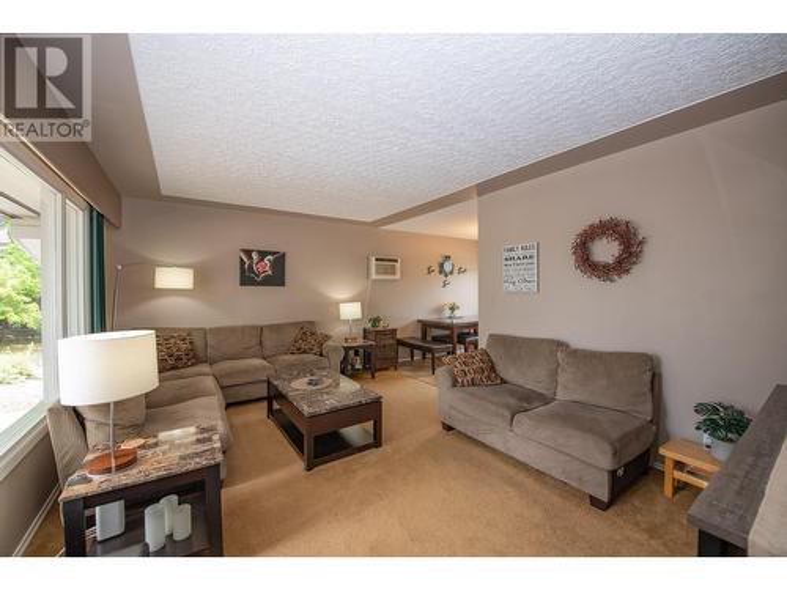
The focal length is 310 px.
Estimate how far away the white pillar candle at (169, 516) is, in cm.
148.4
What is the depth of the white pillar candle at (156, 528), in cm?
140.7
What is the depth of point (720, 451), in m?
1.855
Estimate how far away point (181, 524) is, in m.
1.486
